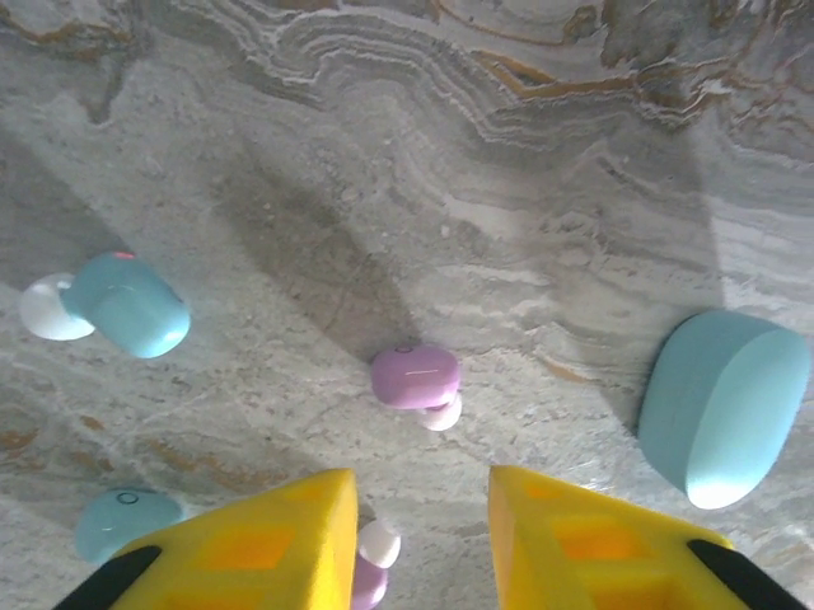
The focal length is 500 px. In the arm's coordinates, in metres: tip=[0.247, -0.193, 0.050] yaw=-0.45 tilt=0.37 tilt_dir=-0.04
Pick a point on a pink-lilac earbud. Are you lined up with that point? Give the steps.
Pink-lilac earbud: at (416, 378)
Where the gripper would land: (369, 402)
Offset right in the image: about 0.010 m
Offset up in the image: about 0.008 m
Image right, in the arm's axes = (cos(yaw), sin(yaw)) = (cos(-0.45), sin(-0.45)) = (0.900, -0.435)
Image up, in the arm's axes = (-sin(yaw), cos(yaw)) = (0.435, 0.900)
Move = offset right * image right + offset up * image up = 0.010 * (0.900, -0.435) + 0.008 * (0.435, 0.900) = (0.012, 0.003) m
Target = tip + move = (0.247, -0.193) + (0.012, 0.003) = (0.259, -0.190) m
Distance to move = sqrt(0.012^2 + 0.003^2) = 0.012 m
Lined up (within 0.02 m)? 0.012 < 0.02, so yes
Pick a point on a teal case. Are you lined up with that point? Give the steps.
Teal case: at (730, 374)
Where the gripper would land: (369, 402)
Offset right in the image: about 0.094 m
Offset up in the image: about 0.003 m
Image right, in the arm's axes = (cos(yaw), sin(yaw)) = (cos(-0.45), sin(-0.45)) = (0.900, -0.435)
Image up, in the arm's axes = (-sin(yaw), cos(yaw)) = (0.435, 0.900)
Move = offset right * image right + offset up * image up = 0.094 * (0.900, -0.435) + 0.003 * (0.435, 0.900) = (0.086, -0.038) m
Target = tip + move = (0.247, -0.193) + (0.086, -0.038) = (0.333, -0.231) m
Distance to move = sqrt(0.086^2 + (-0.038)^2) = 0.094 m
Lined up (within 0.02 m)? 0.094 >= 0.02, so no
